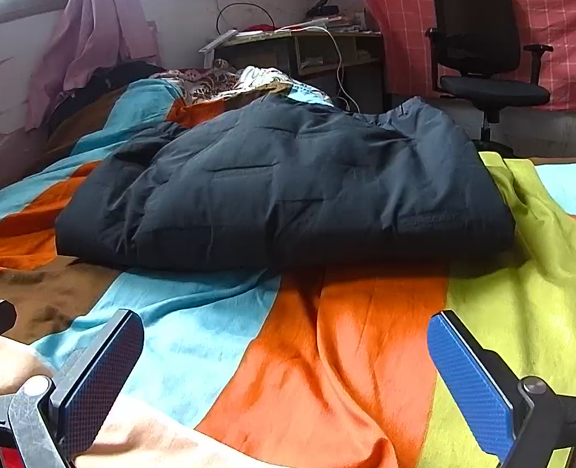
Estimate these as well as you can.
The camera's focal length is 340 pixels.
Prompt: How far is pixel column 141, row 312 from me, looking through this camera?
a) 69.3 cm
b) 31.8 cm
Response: b) 31.8 cm

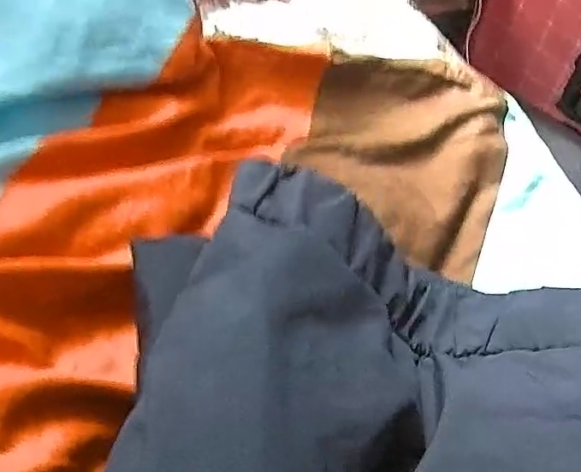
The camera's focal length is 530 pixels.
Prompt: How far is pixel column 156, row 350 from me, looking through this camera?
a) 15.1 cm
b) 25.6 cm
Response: a) 15.1 cm

